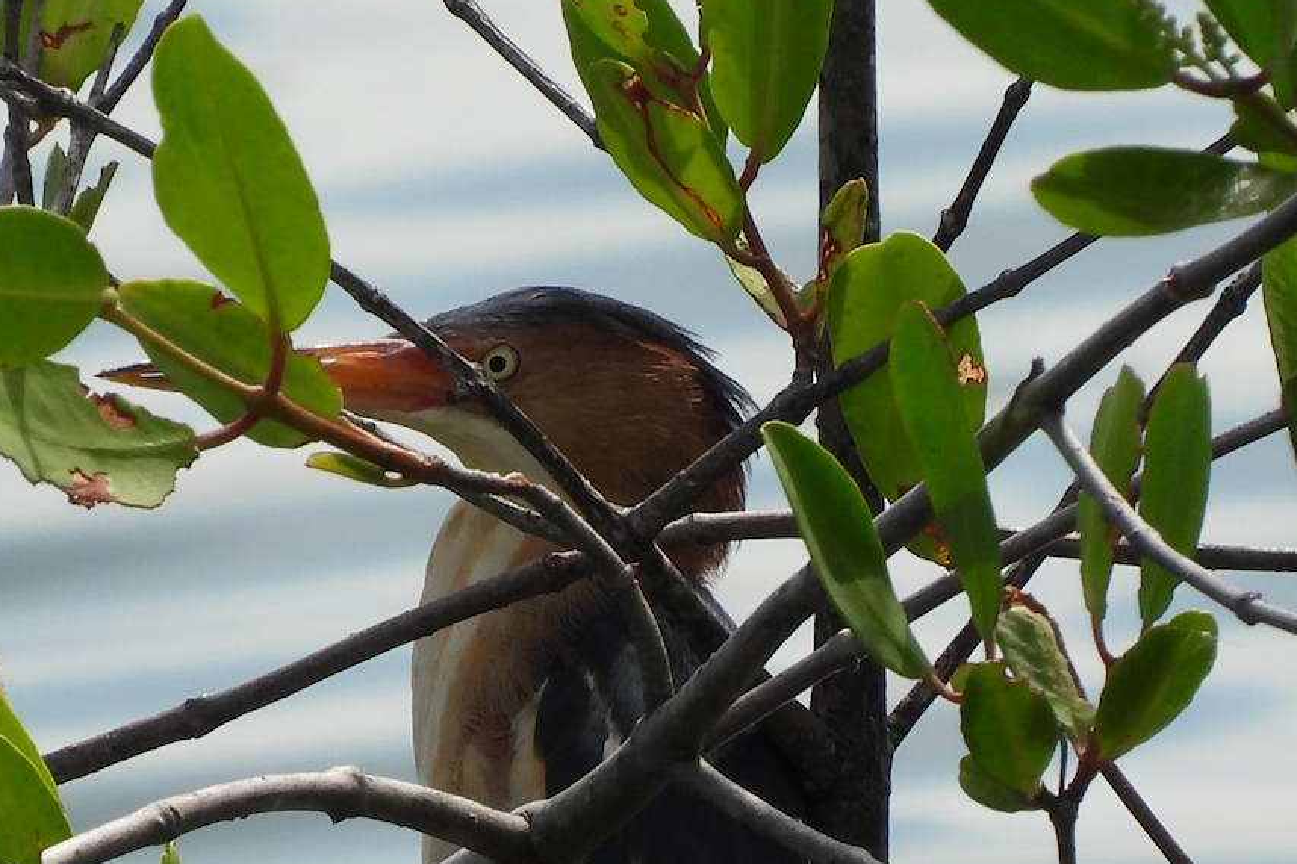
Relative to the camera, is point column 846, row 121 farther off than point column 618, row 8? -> yes
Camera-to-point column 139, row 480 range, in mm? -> 454mm
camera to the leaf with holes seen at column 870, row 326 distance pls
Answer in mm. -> 496mm
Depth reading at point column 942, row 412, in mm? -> 432mm
